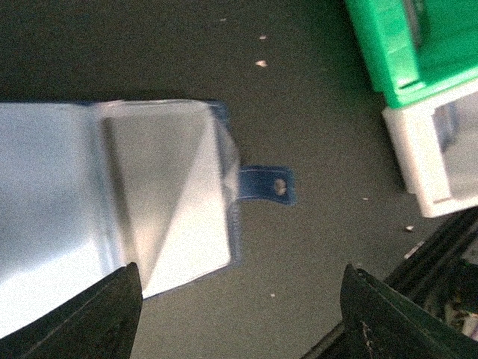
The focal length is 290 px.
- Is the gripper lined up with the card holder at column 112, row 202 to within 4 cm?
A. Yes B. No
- B. No
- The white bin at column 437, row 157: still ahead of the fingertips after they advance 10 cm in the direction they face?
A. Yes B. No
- A. Yes
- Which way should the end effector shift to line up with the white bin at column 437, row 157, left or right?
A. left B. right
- B. right
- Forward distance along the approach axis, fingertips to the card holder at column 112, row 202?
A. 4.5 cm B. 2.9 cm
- A. 4.5 cm
